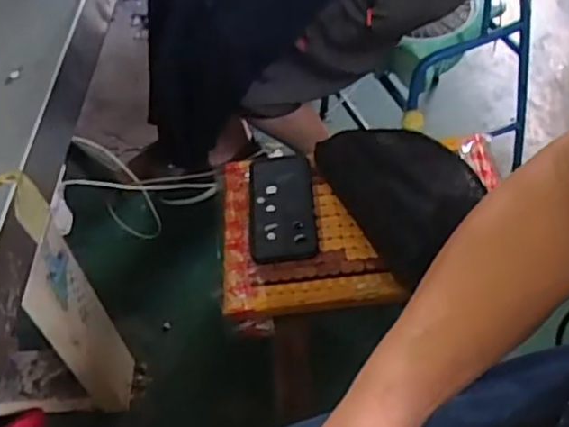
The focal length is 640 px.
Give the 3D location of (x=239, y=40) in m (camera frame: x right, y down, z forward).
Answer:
(-0.070, -0.272, 1.002)

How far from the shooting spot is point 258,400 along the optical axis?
3.900ft

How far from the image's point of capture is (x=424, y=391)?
0.39 meters

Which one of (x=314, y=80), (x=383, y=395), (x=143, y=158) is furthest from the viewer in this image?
(x=143, y=158)

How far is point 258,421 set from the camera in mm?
1180

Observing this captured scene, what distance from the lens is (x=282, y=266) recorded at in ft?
2.45

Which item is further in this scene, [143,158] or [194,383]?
[143,158]

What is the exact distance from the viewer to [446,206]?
72.5 cm

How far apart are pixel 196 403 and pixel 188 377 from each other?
0.05m

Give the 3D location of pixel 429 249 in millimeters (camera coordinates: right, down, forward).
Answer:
(163, 41, 724)

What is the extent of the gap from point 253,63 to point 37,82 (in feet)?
1.40

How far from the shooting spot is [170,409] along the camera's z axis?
1161mm

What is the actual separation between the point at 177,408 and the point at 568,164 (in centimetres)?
92.4

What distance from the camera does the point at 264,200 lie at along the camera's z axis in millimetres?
807

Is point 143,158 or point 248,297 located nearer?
point 248,297

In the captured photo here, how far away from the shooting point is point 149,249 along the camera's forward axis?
138.2cm

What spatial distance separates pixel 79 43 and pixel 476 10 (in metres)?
0.74

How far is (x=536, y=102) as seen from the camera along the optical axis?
1.62 meters

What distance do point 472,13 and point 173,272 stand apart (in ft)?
2.59

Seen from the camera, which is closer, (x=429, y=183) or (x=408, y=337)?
(x=408, y=337)

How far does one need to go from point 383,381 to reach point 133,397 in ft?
2.90

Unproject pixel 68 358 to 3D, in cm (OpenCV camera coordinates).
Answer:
(-32.7, 22.1, 96.5)

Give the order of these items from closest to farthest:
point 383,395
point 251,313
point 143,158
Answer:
point 383,395 → point 251,313 → point 143,158
